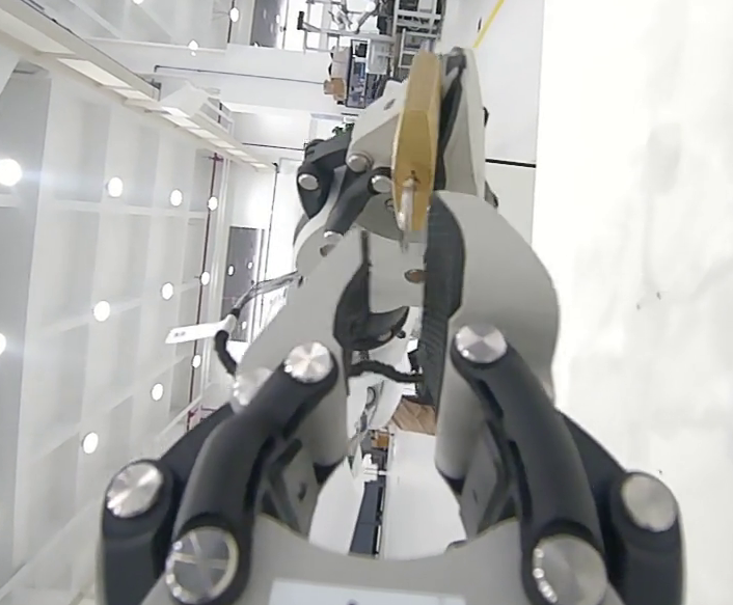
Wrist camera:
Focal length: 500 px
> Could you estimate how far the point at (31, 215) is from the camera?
4.671 m.
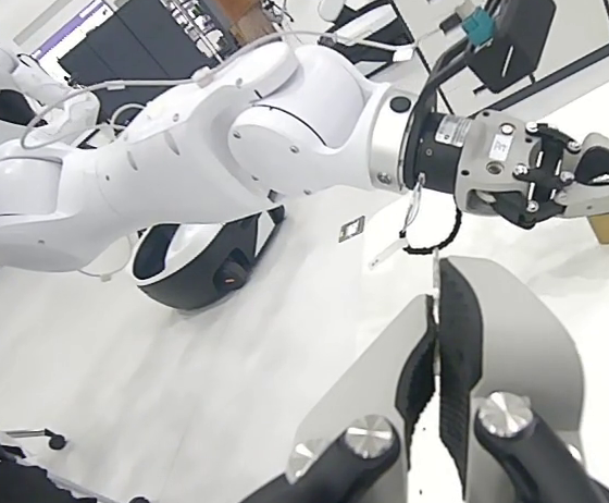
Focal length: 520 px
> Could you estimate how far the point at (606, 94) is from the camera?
0.508 m.
